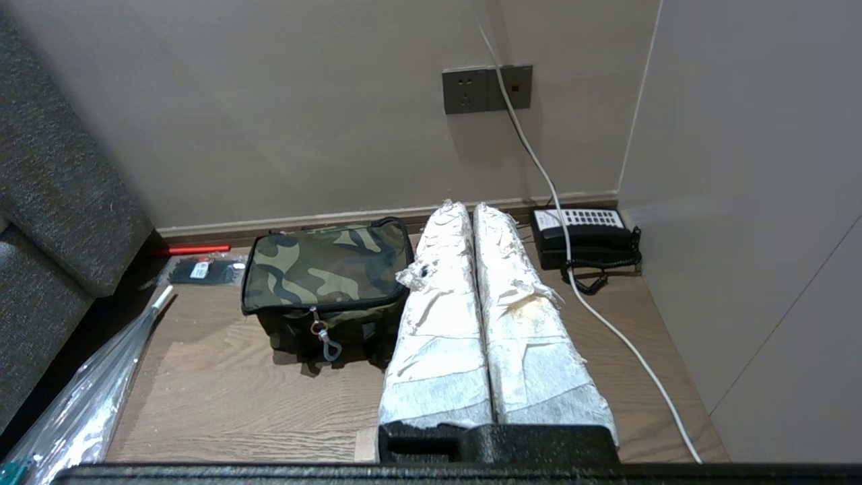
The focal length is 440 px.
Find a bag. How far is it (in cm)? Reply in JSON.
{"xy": [324, 295], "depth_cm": 76.9}
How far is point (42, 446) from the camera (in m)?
0.717
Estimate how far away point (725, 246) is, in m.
0.644
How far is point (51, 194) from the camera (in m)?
0.780
